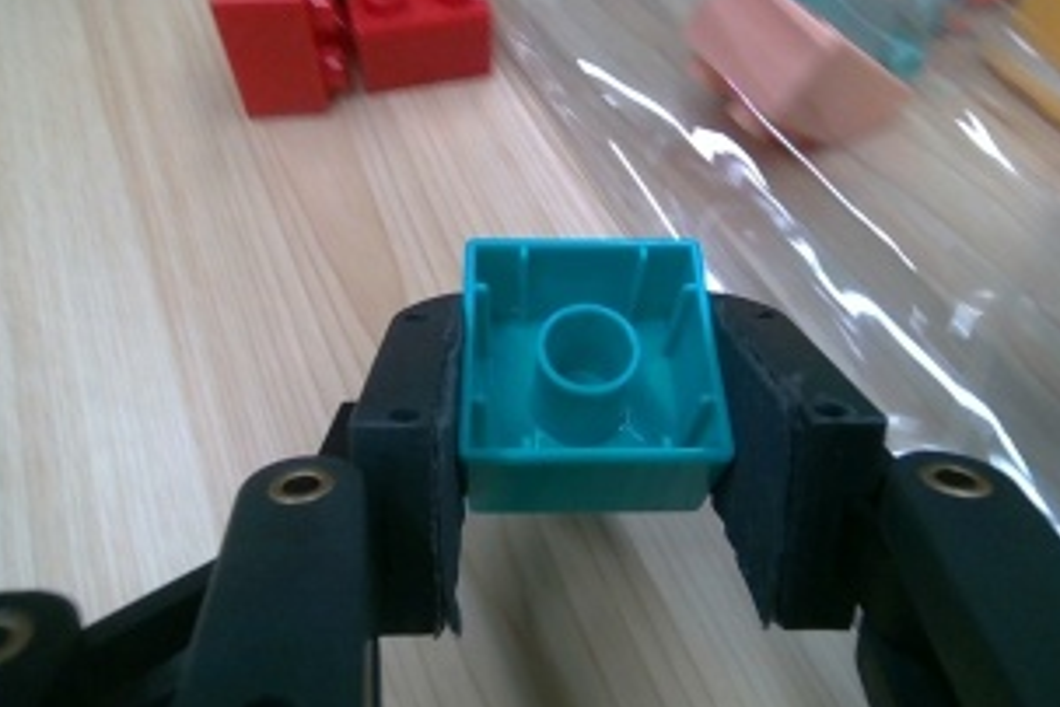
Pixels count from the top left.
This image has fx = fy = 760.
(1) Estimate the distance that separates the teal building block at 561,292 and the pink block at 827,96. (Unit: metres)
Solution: 0.09 metres
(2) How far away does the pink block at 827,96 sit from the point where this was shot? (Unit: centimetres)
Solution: 15 centimetres
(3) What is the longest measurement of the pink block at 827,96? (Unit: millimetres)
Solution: 47 millimetres
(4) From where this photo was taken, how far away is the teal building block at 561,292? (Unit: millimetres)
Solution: 99 millimetres
